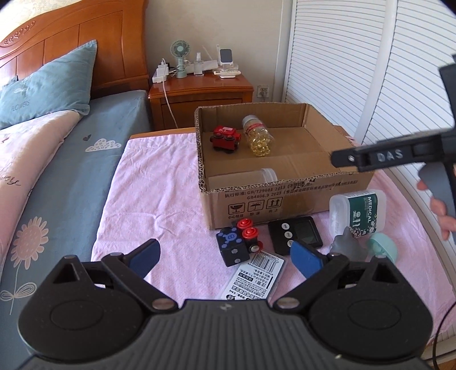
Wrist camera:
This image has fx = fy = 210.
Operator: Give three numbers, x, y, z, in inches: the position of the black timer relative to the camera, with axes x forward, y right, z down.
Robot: (11.0, 4.0, 2.1)
